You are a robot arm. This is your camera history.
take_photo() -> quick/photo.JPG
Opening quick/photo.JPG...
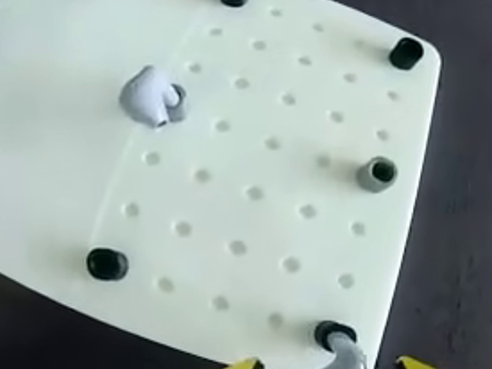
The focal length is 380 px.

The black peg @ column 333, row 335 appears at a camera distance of 11 cm.
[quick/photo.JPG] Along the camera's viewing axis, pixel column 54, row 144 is 14 cm out.
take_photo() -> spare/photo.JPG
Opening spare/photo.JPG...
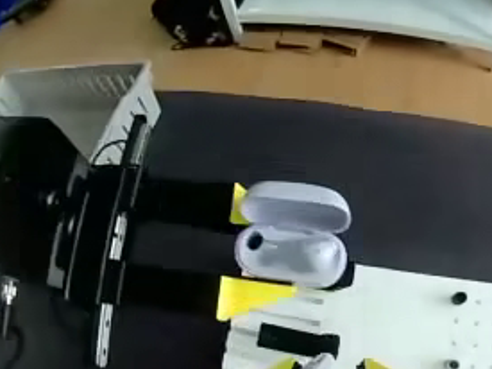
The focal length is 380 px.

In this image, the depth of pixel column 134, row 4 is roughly 209 cm.
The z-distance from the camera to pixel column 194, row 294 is 17 cm.
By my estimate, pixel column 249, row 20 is 154 cm from the camera.
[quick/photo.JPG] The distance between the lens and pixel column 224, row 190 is 14 cm.
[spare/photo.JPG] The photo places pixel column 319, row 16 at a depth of 141 cm.
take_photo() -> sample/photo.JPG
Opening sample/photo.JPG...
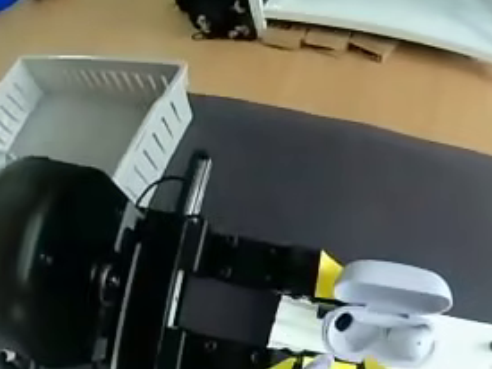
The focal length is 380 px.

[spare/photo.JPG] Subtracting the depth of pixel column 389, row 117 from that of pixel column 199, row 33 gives 122 cm.
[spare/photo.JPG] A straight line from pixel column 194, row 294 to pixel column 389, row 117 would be 32 cm long.
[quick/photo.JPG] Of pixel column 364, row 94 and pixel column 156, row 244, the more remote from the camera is pixel column 364, row 94.
